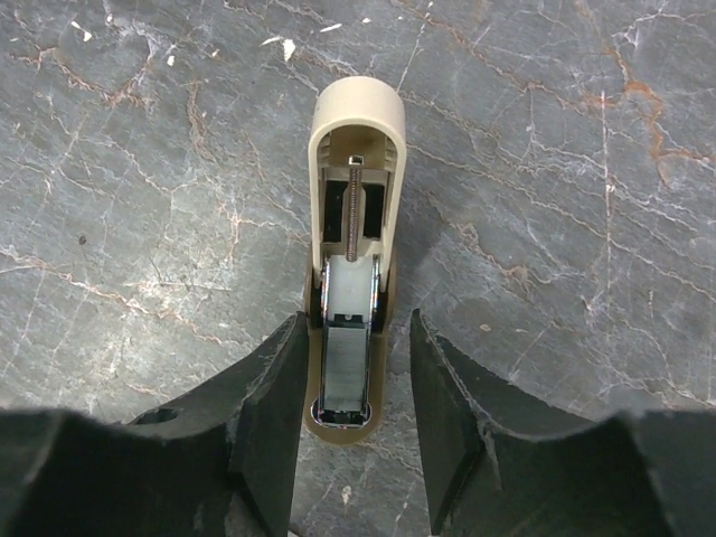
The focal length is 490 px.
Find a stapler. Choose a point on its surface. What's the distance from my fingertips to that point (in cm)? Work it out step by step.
Where the fingertips would meet: pixel (358, 324), depth ≈ 15.0 cm
Stapler: pixel (357, 137), depth ≈ 11.2 cm
Forward = object depth - fingertip depth = 11.2 - 15.0 = -3.8 cm
Right of the fingertips ≈ 0.0 cm
Down from the fingertips ≈ -4.7 cm
Total distance = √(forward² + right² + down²) = √((-3.8)² + 0.0² + (-4.7)²) = 6.0 cm
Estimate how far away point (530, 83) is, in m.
0.18
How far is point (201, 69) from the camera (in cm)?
17.3
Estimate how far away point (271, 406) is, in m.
0.09
